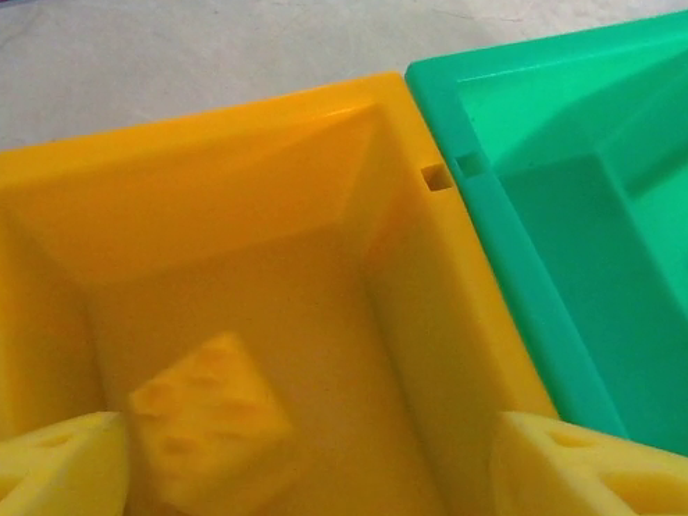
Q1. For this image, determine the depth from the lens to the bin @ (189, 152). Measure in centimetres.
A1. Roughly 13.6 cm.

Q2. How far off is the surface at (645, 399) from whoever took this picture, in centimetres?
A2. That's 21.2 cm.

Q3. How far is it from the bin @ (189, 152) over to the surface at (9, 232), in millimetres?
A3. Best guess: 48 mm.

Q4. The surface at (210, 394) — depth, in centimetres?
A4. 16.2 cm, roughly.

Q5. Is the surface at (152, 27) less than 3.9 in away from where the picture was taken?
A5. No

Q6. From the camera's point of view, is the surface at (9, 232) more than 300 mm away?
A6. No

